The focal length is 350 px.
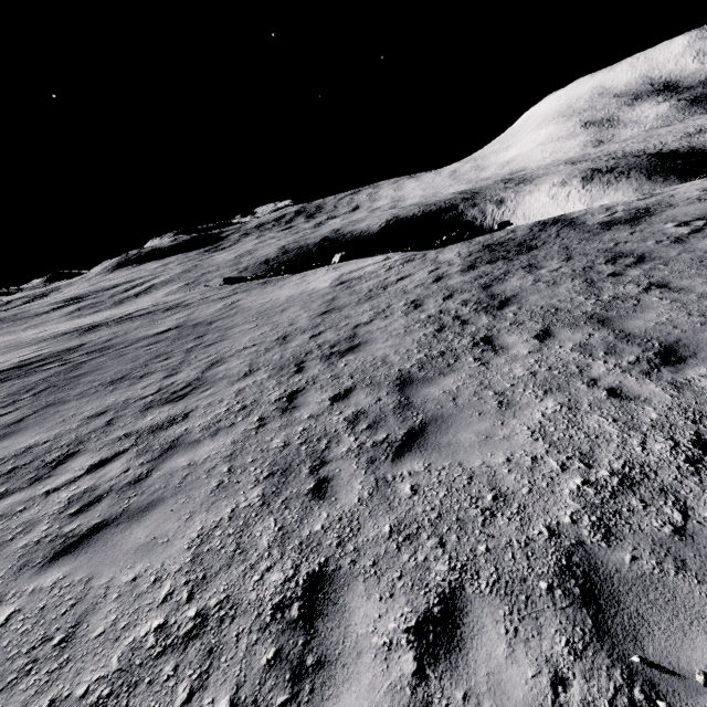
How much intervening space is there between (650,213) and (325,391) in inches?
610

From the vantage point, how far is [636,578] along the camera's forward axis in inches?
103

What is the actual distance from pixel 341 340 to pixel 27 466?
6.73 metres

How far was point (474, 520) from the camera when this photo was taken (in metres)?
3.38

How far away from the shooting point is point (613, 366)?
543 centimetres

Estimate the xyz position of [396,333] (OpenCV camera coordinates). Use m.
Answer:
(1.09, -0.52, 9.05)

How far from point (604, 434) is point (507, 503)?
1621 millimetres

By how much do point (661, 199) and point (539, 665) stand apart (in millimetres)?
20550

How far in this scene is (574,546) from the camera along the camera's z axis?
116 inches

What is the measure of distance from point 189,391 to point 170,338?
683 centimetres

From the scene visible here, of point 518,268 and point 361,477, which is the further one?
point 518,268

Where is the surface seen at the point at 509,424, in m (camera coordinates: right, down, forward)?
(2.07, 0.95, 4.69)

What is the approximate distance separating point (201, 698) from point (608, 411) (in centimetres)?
502

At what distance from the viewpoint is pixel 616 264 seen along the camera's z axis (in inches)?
378

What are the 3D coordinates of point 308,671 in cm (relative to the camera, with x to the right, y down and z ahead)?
(-31, 223, 248)

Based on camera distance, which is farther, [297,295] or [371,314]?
[297,295]

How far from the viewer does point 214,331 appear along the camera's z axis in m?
13.7

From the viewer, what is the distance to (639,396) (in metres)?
4.62

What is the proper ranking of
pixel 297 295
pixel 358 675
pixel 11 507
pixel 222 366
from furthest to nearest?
1. pixel 297 295
2. pixel 222 366
3. pixel 11 507
4. pixel 358 675

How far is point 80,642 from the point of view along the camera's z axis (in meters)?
3.01

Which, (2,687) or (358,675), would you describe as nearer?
(358,675)

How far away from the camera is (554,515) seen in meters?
3.26

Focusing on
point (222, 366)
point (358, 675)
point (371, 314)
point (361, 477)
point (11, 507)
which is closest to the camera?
point (358, 675)
